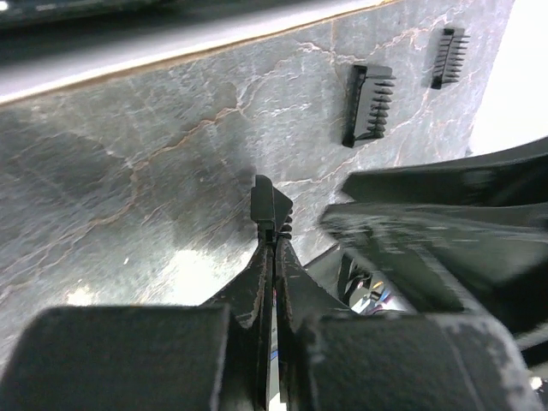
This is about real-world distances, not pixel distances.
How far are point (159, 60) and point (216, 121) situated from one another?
33 mm

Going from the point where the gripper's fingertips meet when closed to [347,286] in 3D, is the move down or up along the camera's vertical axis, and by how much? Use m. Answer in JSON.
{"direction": "down", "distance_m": 0.051}

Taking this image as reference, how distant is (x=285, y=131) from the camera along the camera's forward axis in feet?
0.567

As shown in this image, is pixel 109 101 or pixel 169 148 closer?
pixel 109 101

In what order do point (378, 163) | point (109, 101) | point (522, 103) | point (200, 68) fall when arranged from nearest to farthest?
point (109, 101) < point (200, 68) < point (378, 163) < point (522, 103)

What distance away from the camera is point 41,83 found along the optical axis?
0.087 m

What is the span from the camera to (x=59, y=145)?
9.7 centimetres

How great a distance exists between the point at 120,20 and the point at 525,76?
21.93 inches

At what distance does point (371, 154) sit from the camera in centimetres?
26.0

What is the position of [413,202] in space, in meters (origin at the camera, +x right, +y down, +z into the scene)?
(0.064, -0.002, 0.158)

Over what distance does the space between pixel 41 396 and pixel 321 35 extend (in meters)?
0.177

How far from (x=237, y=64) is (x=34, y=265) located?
0.332 ft

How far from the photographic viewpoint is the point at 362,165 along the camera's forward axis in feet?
0.841

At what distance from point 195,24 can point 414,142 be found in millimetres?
265

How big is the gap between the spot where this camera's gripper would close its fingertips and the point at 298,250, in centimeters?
7.9

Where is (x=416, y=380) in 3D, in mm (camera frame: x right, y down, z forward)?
(12, 16, 30)

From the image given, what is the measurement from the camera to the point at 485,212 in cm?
11.5

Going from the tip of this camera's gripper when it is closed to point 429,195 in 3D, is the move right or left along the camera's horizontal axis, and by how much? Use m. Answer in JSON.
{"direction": "right", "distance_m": 0.071}

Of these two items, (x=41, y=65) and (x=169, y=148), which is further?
(x=169, y=148)

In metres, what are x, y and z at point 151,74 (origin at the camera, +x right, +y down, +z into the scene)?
(-0.042, -0.044, 0.110)

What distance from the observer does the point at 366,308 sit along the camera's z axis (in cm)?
37.7

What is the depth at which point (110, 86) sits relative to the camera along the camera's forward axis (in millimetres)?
102

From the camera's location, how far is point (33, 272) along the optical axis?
10.4cm

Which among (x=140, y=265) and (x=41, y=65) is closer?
(x=41, y=65)

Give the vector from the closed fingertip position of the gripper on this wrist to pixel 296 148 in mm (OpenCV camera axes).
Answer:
(12, -51, 36)

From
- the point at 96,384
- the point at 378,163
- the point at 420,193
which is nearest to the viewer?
the point at 96,384

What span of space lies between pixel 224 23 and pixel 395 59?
15.8cm
